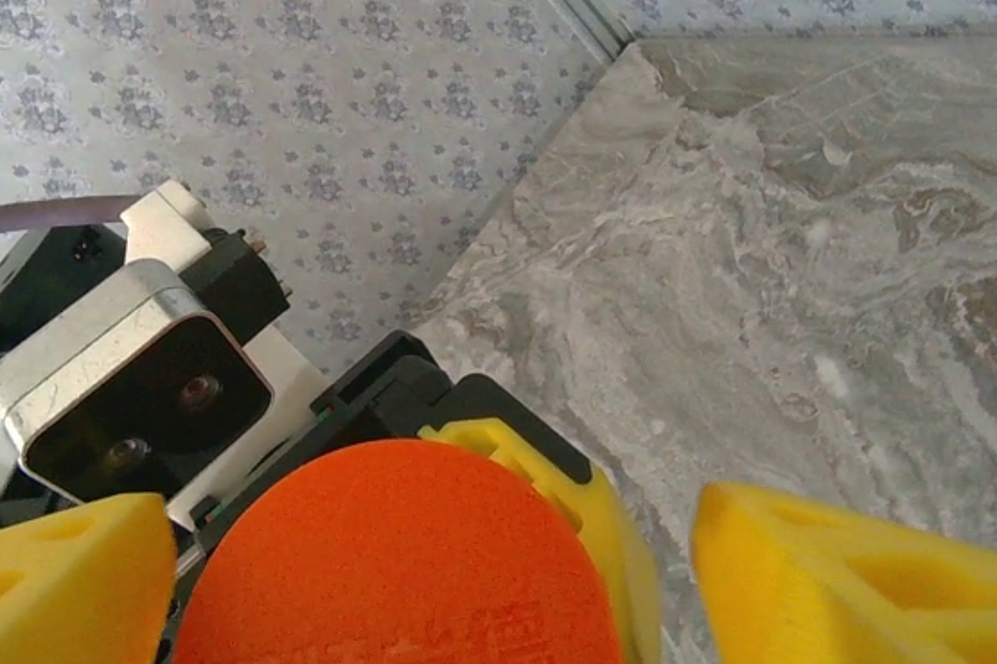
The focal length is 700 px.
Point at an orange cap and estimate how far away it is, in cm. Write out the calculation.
Location: (399, 560)
Edge pixels: (211, 562), (590, 562)
Size in pixels = 590 − 211 = 379 px
Actual size ≈ 4.3 cm
Depth = focal length × actual size / size in pixels = 700 × 4.3 / 379 = 7.9 cm
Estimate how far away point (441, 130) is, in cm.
81.7
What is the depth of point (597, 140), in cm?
73.9
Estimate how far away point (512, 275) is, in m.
0.704
